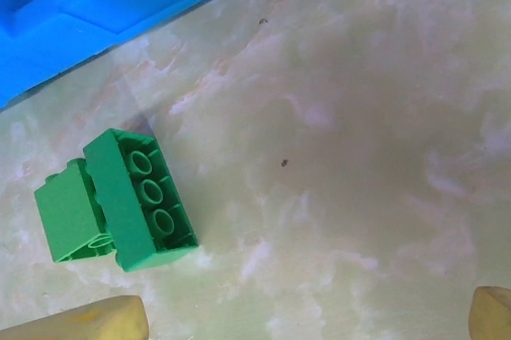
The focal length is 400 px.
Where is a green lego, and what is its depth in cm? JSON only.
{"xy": [71, 214], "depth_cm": 18.4}
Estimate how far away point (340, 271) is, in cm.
16.9
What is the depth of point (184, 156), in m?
0.20
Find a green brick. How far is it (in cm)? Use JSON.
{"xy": [148, 224], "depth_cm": 17.0}
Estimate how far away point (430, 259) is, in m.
0.16
